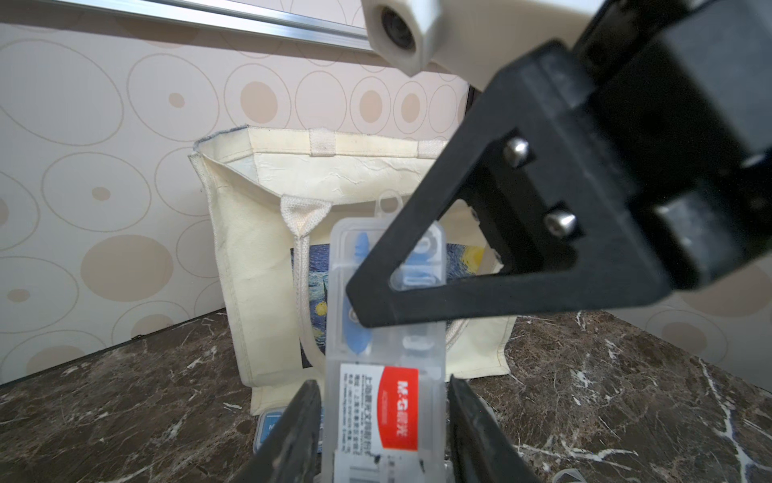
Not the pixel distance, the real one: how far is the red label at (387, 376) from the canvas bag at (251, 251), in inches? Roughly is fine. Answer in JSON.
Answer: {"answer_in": 8}
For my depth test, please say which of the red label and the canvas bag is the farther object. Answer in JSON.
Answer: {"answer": "canvas bag"}
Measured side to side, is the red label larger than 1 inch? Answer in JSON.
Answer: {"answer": false}
